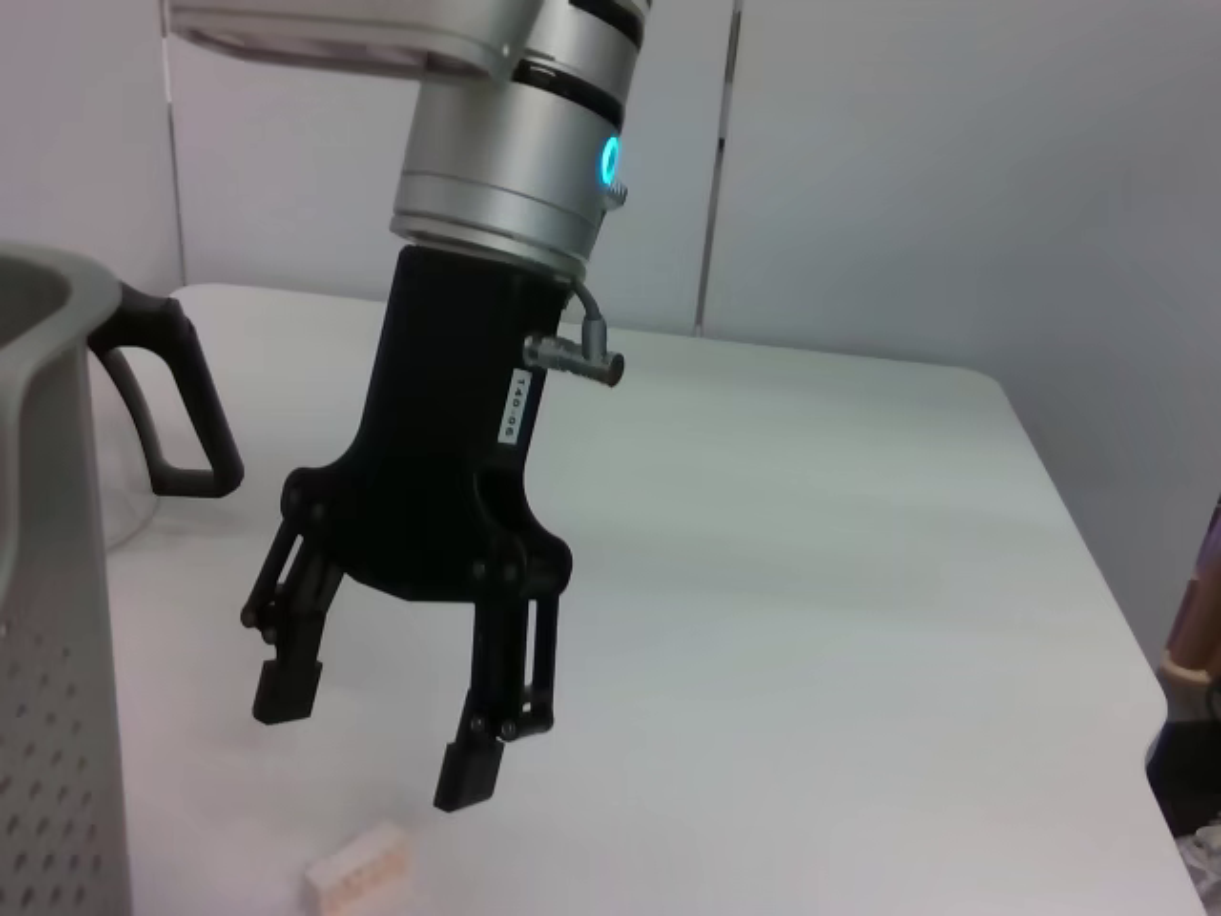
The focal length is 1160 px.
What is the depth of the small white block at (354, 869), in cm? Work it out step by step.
Actual size ≈ 3.3 cm
Opposite edges: (308, 869), (409, 869)
Size in pixels = 409 - 308 = 101 px
Distance = focal length * actual size / size in pixels = 1160 * 3.3 / 101 = 37.9 cm
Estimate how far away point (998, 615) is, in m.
0.53
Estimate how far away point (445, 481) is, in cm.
30.6
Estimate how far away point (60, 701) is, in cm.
25.4
